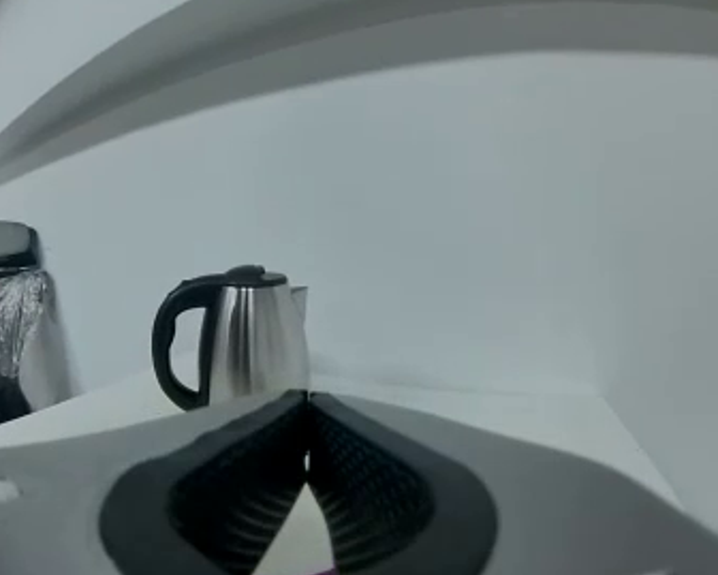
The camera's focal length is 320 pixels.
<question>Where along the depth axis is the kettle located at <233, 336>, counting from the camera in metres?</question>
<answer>0.343 metres</answer>
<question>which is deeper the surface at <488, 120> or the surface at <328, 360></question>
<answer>the surface at <328, 360></answer>
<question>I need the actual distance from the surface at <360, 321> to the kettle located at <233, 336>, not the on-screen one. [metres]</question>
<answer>0.230 metres</answer>
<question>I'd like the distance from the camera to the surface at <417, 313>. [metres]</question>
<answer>0.496 metres</answer>
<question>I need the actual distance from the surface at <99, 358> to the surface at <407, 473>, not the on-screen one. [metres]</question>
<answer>1.051 metres</answer>
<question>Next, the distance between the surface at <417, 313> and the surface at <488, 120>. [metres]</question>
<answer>0.294 metres</answer>
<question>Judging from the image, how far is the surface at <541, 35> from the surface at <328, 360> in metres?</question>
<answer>0.601 metres</answer>
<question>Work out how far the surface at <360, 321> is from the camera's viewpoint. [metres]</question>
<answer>0.526 metres</answer>
